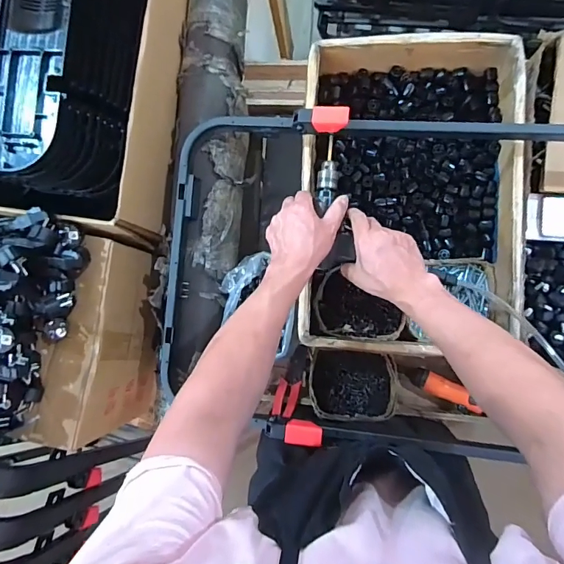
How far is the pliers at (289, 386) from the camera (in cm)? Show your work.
Edges: (299, 344), (278, 417)
Physical span across the view ≈ 15.9 cm
Span in pixels = √((299 - 278)² + (417 - 344)²) = 76 px
Focal length ≈ 410 px
Depth = focal length × physical span / span in pixels = 410 × 15.9 / 76 = 85.8 cm
